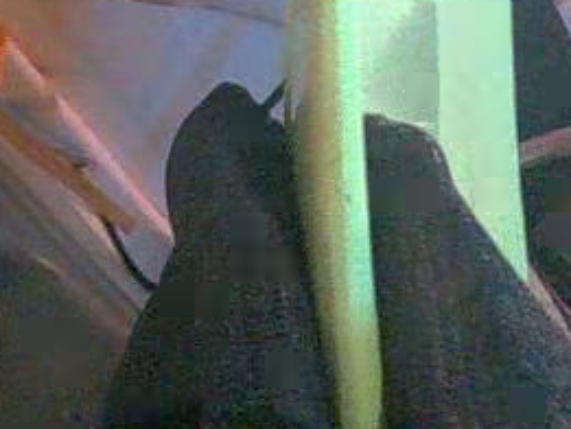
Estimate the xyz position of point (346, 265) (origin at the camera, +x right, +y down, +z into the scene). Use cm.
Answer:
(0.5, 0.4, 6.8)

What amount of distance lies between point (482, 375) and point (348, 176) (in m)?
0.02

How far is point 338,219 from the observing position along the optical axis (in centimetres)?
7.0

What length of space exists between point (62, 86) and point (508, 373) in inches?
20.12

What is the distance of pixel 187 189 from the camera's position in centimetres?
7.7

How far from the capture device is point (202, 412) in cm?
6.0

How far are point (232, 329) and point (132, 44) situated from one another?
496mm

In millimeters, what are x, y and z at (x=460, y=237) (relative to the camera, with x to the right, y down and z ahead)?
(14, 2, 72)

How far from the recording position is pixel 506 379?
63mm

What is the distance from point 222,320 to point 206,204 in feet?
0.04

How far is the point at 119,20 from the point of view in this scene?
526mm

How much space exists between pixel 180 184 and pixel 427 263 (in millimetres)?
23

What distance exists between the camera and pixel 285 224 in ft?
0.24

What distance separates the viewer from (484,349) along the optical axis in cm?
6.5

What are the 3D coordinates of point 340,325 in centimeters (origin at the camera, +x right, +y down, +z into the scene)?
(0.4, 0.8, 6.6)

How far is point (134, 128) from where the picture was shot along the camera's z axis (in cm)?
57.0

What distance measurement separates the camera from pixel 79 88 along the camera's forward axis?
0.55m
